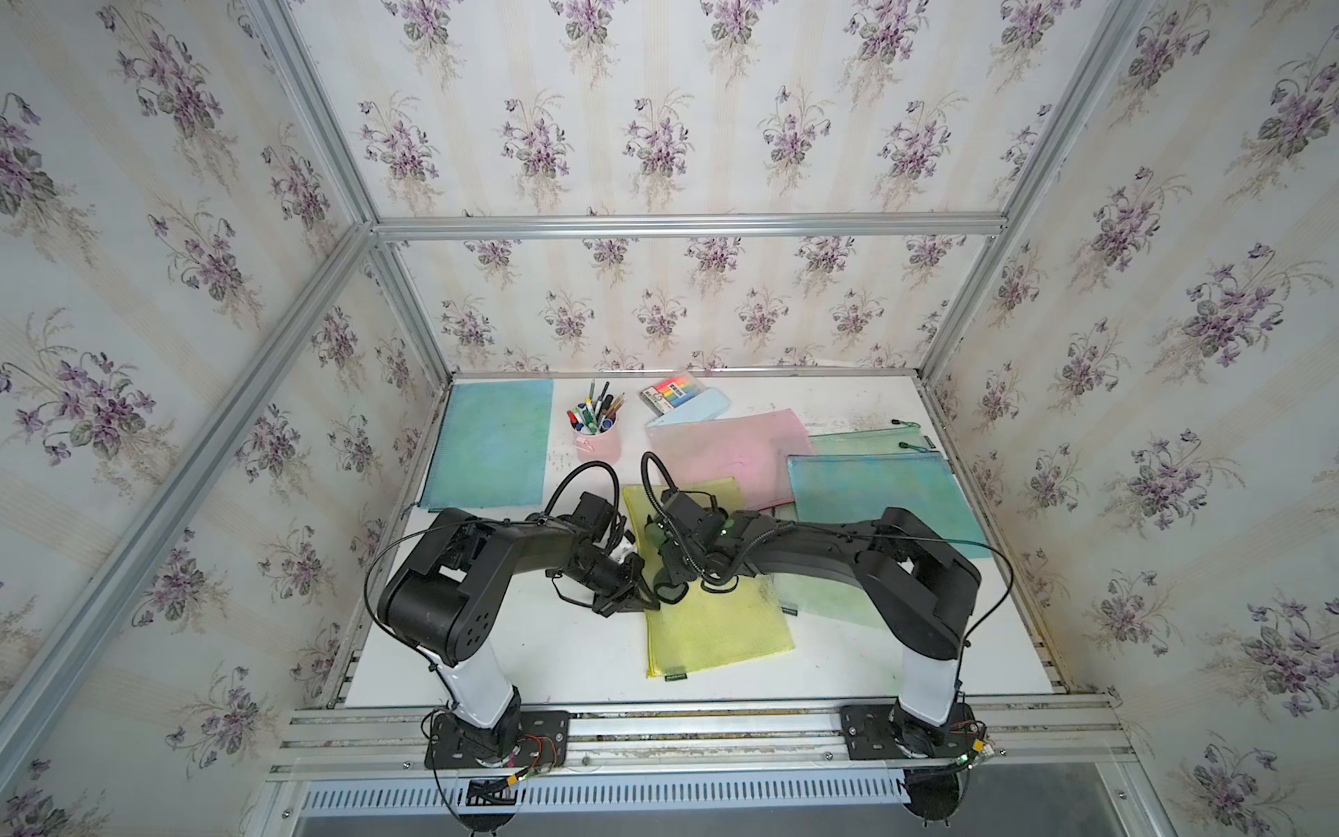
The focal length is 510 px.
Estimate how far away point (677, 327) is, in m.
1.191
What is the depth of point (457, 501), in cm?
99.5
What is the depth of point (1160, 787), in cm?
71.6
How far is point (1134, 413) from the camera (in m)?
0.754
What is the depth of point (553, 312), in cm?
114.7
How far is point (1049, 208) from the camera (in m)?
0.906
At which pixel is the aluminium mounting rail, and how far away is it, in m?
(360, 742), 0.757 m
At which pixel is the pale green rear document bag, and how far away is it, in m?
(895, 441), 1.106 m
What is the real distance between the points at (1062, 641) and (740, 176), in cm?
99.7
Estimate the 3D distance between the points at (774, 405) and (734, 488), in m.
0.260
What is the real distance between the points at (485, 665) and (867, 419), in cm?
91.6
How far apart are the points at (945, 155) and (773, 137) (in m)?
0.311
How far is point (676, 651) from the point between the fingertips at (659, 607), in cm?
7.3
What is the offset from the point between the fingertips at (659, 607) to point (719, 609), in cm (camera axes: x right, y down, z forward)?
10.2, 0.4, 0.1
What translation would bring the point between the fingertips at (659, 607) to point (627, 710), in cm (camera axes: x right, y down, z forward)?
-4.7, 12.7, -8.3
